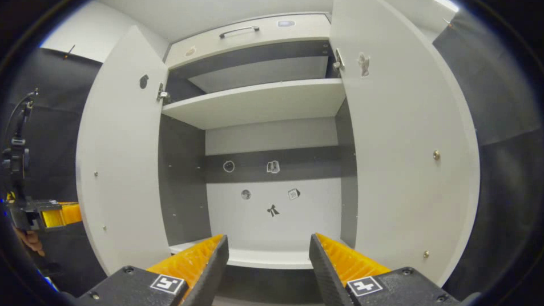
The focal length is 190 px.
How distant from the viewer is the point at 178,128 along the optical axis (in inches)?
22.07

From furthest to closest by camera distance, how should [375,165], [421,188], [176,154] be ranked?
[176,154], [375,165], [421,188]

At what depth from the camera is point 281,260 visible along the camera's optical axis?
1.359ft

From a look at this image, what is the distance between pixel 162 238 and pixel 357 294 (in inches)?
21.69

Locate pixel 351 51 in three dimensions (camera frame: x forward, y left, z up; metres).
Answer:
(0.254, -0.140, 0.207)

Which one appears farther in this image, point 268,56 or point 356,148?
point 268,56

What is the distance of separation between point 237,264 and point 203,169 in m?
0.439

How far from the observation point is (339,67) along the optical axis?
1.153 ft

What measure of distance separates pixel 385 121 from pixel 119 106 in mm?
538

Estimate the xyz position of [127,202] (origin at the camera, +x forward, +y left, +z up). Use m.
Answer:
(0.327, 0.355, -0.128)

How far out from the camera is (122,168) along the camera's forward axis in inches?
13.00

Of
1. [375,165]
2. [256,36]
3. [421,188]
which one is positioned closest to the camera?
[421,188]

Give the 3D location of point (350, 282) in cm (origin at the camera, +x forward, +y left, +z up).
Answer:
(6.0, -3.8, -6.9)

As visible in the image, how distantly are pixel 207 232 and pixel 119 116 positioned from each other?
23.40 inches

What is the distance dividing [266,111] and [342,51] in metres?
0.298

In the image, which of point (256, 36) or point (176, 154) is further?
point (176, 154)

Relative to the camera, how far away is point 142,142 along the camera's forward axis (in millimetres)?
399

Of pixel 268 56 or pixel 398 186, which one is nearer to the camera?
pixel 398 186

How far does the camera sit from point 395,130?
0.175 meters

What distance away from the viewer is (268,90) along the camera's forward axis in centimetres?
39.8

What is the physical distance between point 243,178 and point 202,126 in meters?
0.280

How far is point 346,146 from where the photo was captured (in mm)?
472

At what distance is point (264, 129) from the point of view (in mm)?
679
